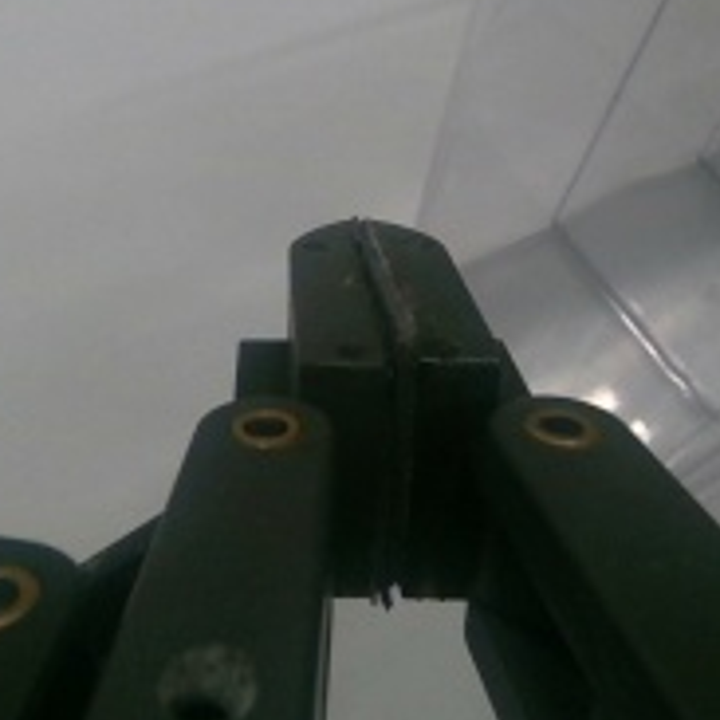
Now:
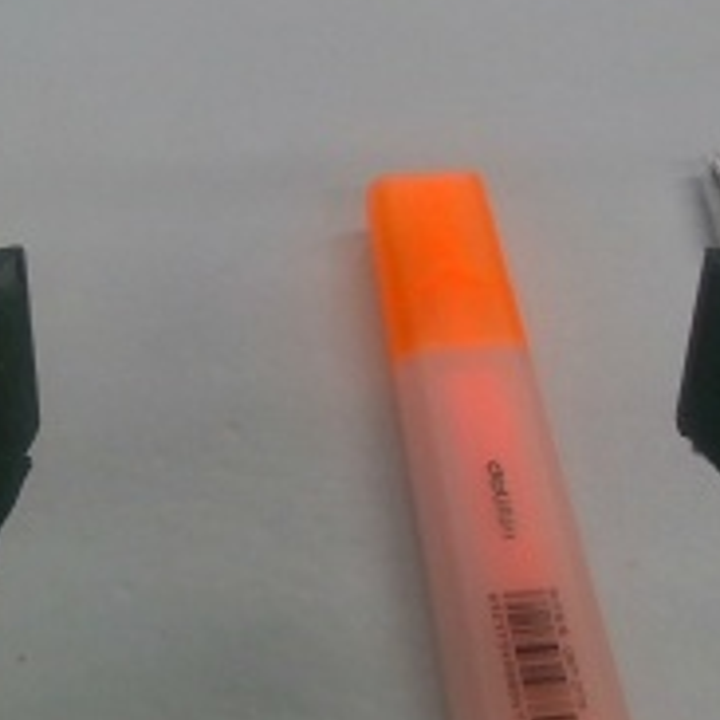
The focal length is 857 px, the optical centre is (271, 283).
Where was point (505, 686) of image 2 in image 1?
out of view
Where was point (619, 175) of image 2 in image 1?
out of view
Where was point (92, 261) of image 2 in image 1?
out of view
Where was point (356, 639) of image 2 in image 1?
out of view
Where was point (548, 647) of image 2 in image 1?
out of view
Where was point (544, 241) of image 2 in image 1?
out of view
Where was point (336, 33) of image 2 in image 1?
out of view
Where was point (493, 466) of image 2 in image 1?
out of view
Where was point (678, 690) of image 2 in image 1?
out of view
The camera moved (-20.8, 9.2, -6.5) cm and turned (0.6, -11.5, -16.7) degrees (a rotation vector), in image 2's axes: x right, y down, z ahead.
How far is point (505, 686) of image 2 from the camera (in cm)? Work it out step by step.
Match in image 1: out of view, so can't triangulate
Depth ≈ 12.3 cm
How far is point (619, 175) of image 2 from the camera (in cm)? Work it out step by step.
Match in image 1: out of view, so can't triangulate
Depth ≈ 19.4 cm
